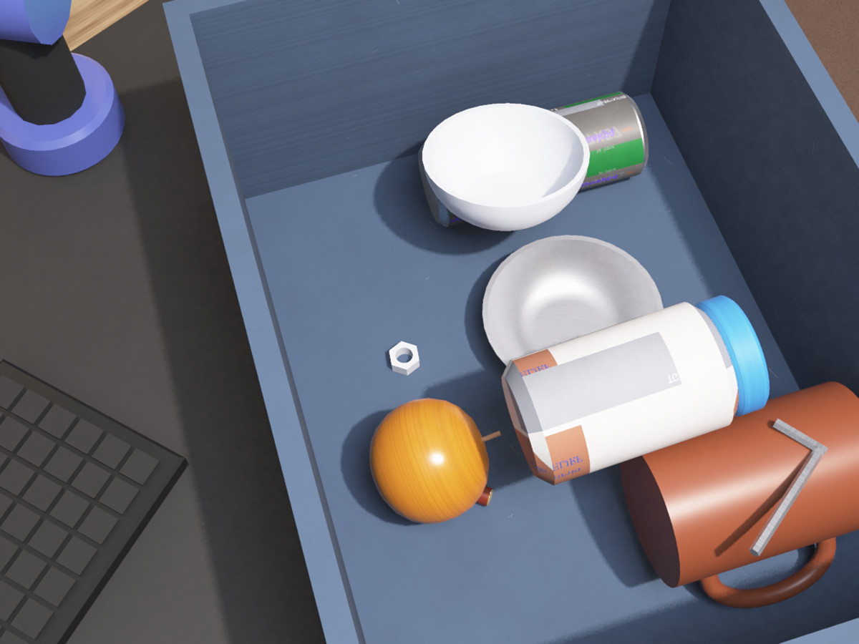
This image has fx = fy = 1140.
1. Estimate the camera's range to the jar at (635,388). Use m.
0.51 metres
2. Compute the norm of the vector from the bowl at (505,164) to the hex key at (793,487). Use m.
0.26 metres
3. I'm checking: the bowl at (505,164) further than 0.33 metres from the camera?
yes
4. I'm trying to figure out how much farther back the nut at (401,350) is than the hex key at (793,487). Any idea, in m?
0.15 metres
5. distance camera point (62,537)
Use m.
0.61 metres
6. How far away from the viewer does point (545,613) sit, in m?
0.60 metres
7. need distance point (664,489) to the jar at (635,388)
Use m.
0.06 metres
